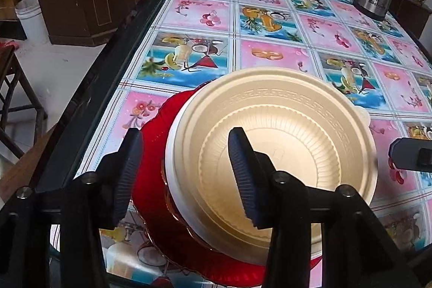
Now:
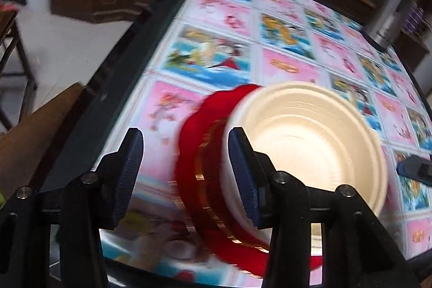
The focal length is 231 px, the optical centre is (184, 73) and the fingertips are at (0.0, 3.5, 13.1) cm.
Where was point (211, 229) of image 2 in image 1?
[184, 235]
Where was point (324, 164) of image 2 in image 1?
[307, 155]
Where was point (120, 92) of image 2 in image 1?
[95, 107]
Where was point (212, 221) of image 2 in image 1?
[184, 227]
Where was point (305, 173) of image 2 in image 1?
[285, 165]
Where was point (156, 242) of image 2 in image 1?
[131, 250]
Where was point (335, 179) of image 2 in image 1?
[321, 171]
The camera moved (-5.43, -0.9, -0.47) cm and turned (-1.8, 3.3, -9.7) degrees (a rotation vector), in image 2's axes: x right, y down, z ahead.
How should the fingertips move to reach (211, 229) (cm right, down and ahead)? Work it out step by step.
Match in image 1: (184, 235)
Lens distortion: too large to triangulate
Estimated depth ≈ 14.8 cm
Right of the camera ≈ 2.1 cm
Down from the camera ≈ 12.1 cm
From the fingertips = (right, down, depth) − fingertips = (2.1, 12.1, 14.8) − (0.0, 3.5, 13.1) = (2.1, 8.6, 1.7) cm
Would closing now pinch that exact spot? no
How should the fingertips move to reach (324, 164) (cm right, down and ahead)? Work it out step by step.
Match in image 1: (307, 155)
Lens distortion: too large to triangulate
Estimated depth ≈ 17.6 cm
Right of the camera ≈ 13.1 cm
Down from the camera ≈ 8.5 cm
From the fingertips = (right, down, depth) − fingertips = (13.1, 8.5, 17.6) − (0.0, 3.5, 13.1) = (13.1, 5.0, 4.5) cm
Would closing now pinch that exact spot? no
